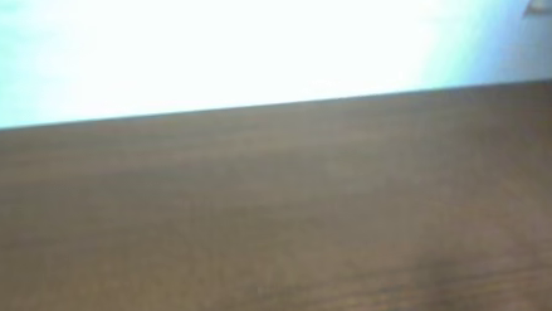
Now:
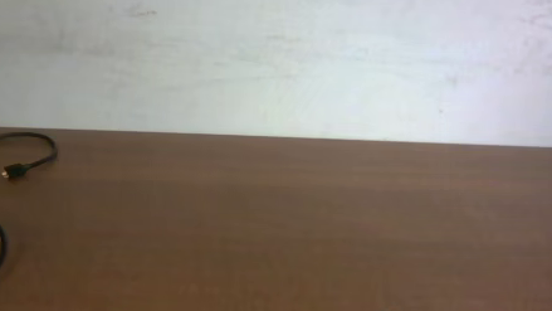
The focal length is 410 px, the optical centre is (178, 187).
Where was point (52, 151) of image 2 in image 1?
out of view
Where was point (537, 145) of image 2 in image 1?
[381, 93]
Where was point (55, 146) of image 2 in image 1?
out of view
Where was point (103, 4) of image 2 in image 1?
out of view
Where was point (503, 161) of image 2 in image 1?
[355, 113]
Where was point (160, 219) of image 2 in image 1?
[56, 221]
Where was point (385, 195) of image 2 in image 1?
[260, 161]
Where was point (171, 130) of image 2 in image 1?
[58, 120]
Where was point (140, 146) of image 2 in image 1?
[27, 143]
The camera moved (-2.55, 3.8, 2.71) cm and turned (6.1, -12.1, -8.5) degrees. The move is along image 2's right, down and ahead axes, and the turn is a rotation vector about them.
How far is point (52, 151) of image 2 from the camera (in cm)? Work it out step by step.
Same point in image 1: out of view, so can't triangulate
Estimated depth ≈ 55.7 cm
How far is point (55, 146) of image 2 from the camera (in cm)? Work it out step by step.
Same point in image 1: out of view, so can't triangulate
Estimated depth ≈ 56.6 cm
